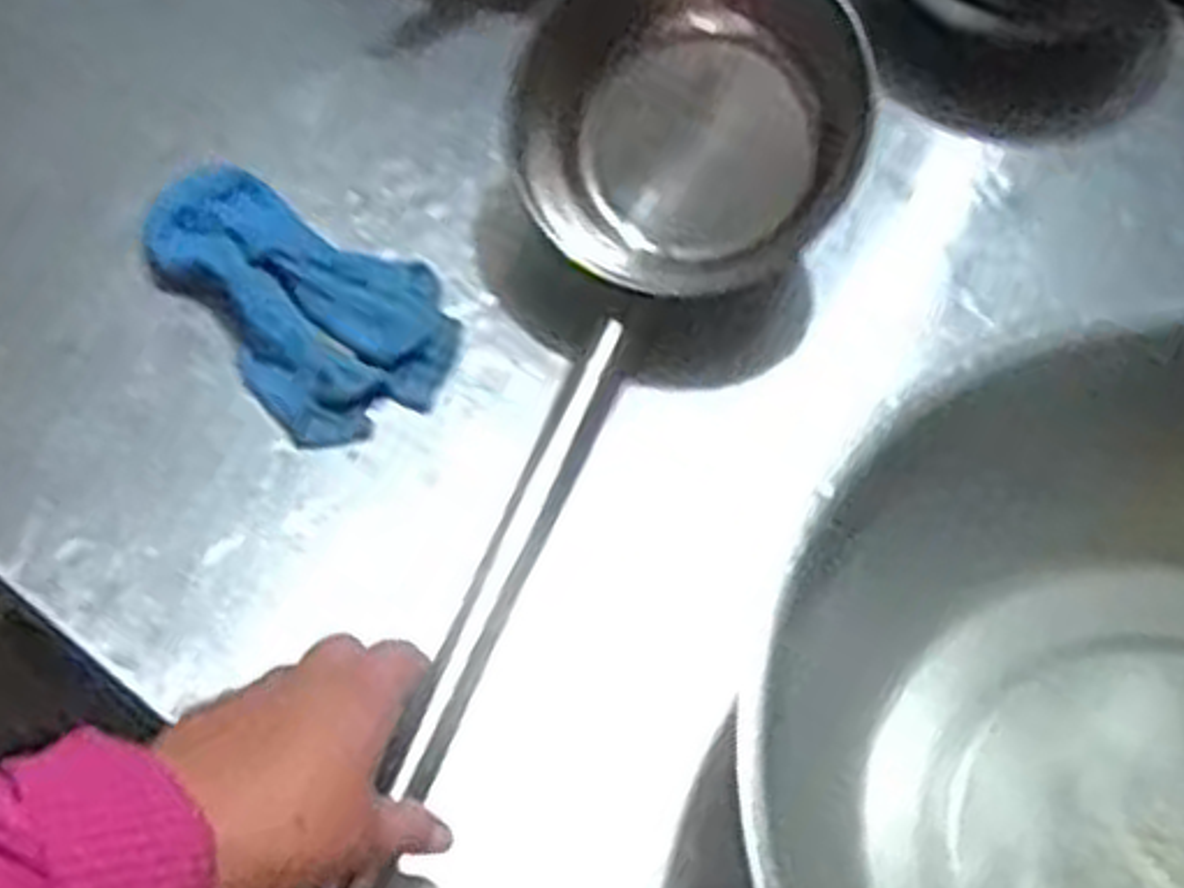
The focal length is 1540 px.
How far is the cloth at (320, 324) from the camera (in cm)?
72.8
